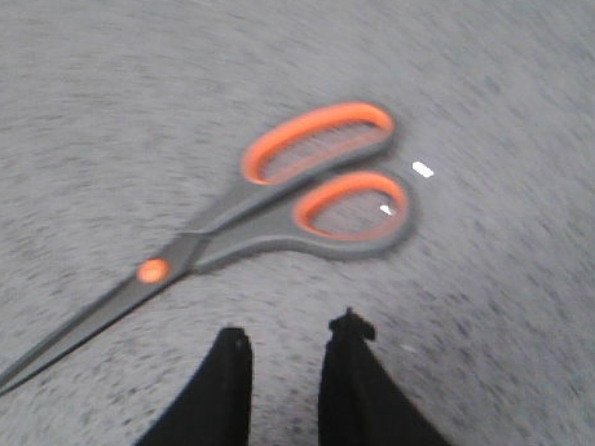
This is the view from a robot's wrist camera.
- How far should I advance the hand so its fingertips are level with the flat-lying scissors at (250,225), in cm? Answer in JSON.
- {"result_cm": 14.6}
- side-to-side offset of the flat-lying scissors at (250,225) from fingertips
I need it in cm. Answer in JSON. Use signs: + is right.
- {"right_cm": -1.3}
